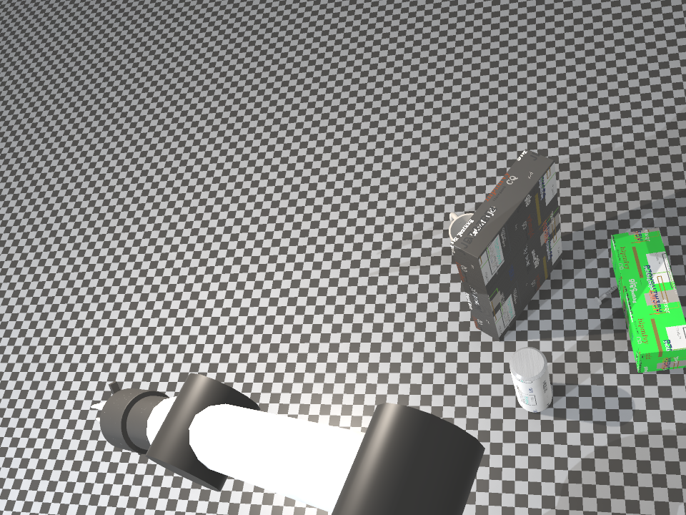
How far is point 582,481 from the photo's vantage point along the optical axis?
1091mm

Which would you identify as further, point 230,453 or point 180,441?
point 180,441

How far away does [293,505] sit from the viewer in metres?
1.196

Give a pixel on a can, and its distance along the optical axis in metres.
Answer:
(531, 379), 1.057 metres

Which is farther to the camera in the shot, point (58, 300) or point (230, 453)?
point (58, 300)

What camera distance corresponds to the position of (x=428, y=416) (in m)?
0.534

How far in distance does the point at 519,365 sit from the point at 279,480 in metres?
0.536

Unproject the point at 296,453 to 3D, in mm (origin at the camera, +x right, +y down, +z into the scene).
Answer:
(-39, 162, 617)

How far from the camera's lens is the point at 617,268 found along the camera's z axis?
3.946 ft

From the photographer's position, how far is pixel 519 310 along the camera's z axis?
1244 mm

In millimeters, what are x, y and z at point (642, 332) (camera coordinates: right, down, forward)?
(444, 112, 1108)

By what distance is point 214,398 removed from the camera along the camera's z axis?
781 millimetres

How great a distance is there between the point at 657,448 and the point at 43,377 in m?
1.124

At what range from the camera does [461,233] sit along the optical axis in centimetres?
105.5

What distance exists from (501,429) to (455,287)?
0.269 meters

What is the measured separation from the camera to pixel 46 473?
1.359m

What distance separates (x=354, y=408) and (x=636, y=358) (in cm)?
45.5

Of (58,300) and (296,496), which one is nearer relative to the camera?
(296,496)
